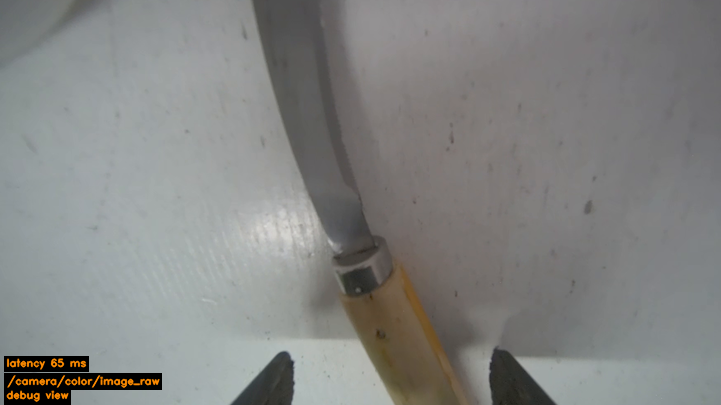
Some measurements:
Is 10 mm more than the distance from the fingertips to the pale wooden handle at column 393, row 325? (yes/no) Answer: no
